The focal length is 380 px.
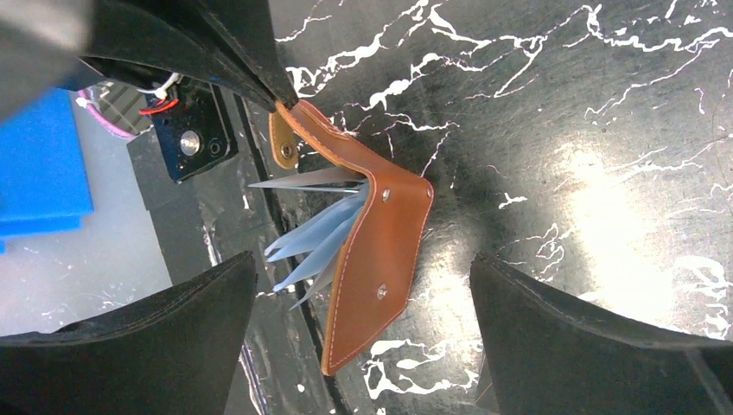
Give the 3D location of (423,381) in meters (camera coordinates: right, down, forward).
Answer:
(0.038, 0.114, 0.249)

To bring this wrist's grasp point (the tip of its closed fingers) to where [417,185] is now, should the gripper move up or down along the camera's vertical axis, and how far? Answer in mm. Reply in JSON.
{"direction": "up", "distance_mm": 32}

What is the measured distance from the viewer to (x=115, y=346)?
0.065m

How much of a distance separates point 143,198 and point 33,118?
0.383 ft

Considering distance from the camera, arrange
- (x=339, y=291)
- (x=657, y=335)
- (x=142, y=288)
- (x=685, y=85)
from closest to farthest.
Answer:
(x=657, y=335) → (x=339, y=291) → (x=685, y=85) → (x=142, y=288)

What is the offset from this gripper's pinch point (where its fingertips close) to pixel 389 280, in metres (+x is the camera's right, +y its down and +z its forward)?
(0.013, 0.017, 0.046)

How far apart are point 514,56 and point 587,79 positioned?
0.041m

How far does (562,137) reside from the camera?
210mm

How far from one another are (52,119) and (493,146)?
1.268 ft

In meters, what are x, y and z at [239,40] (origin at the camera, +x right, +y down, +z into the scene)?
(-0.038, -0.050, 0.110)

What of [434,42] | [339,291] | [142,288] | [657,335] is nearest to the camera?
[657,335]

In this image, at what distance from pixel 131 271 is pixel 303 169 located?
206 millimetres

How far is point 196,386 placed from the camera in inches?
3.78

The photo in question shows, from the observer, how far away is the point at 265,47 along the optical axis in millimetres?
121

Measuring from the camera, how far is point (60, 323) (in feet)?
1.280

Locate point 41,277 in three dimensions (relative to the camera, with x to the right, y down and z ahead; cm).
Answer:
(-35.0, 7.2, 39.8)

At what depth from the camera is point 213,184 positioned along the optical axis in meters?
0.306

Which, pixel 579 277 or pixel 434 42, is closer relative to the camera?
pixel 579 277

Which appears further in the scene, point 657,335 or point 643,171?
point 643,171

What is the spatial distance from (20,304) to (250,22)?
0.493m

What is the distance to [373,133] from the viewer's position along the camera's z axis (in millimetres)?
251

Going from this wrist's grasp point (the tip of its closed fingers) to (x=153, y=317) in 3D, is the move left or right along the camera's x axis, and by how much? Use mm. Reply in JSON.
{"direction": "left", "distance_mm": 44}

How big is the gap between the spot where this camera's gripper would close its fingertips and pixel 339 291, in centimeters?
1.7

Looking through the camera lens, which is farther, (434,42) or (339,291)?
(434,42)

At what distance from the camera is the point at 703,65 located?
0.609 ft

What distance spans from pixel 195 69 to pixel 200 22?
0.017m

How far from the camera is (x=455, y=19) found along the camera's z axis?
22.8 centimetres
